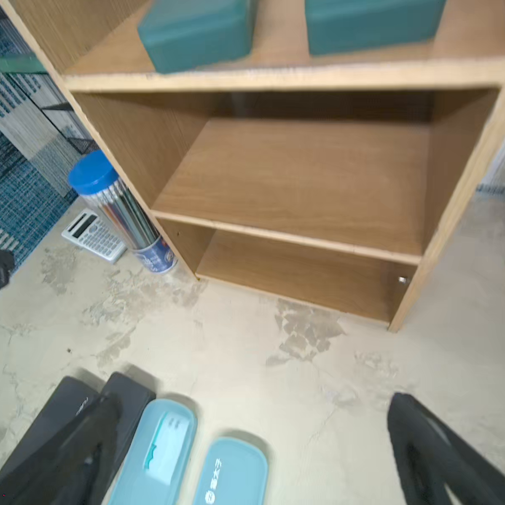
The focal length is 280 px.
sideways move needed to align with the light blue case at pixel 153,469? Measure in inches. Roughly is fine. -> 5 in to the left, approximately.
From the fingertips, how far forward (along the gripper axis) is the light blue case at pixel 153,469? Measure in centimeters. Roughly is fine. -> Around 13 cm forward.
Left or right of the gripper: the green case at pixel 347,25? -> The answer is right.
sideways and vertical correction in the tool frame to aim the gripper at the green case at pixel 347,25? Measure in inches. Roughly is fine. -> You'd move 2 in to the right and 5 in up.
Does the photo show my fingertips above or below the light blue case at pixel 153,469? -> The fingertips appear above the light blue case at pixel 153,469 in the photo.
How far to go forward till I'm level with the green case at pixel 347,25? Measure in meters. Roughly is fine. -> The green case at pixel 347,25: 0.12 m.
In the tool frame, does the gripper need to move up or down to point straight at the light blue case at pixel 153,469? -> Move the gripper down.
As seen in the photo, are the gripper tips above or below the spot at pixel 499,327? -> The gripper tips appear below the spot at pixel 499,327 in the photo.
